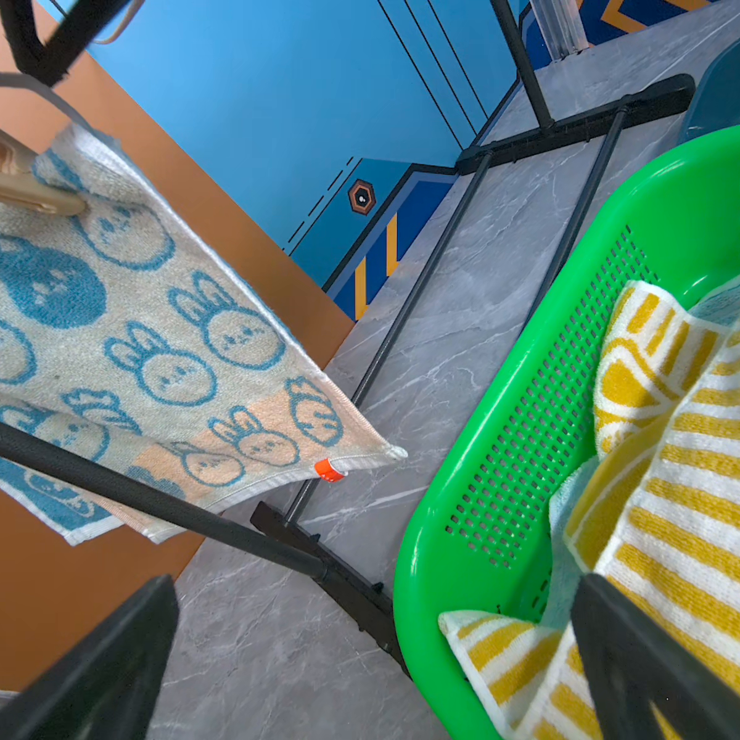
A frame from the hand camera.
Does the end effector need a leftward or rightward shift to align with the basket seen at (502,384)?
Right
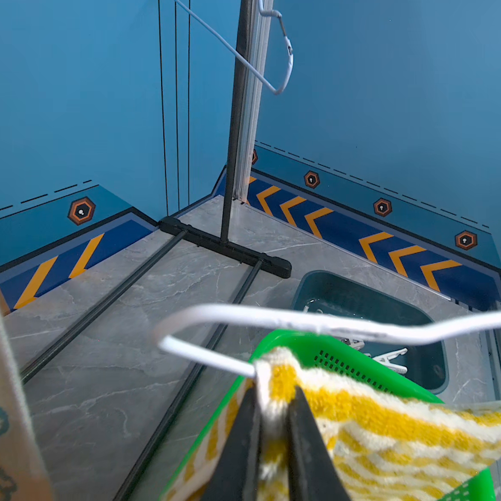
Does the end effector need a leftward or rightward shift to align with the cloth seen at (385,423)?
Right
